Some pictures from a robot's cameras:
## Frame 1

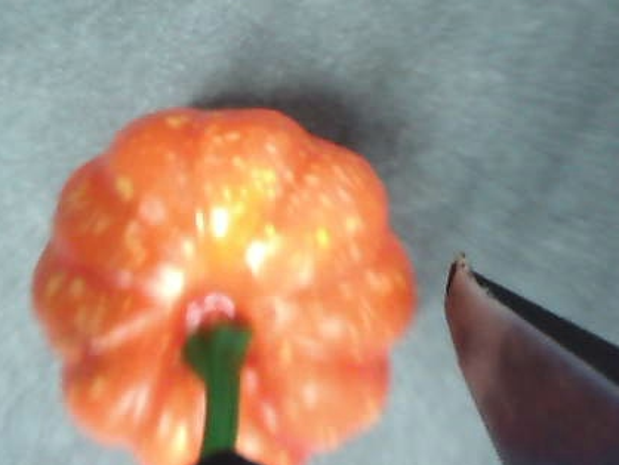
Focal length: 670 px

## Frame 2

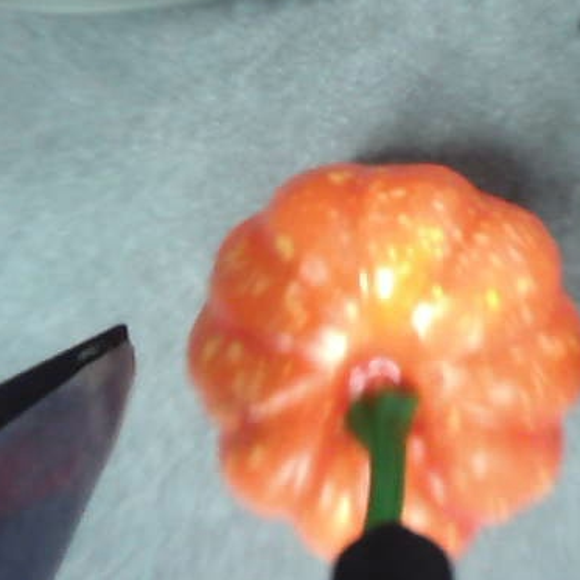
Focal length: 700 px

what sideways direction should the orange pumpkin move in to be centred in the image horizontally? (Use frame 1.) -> right
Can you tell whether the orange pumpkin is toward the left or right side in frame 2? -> right
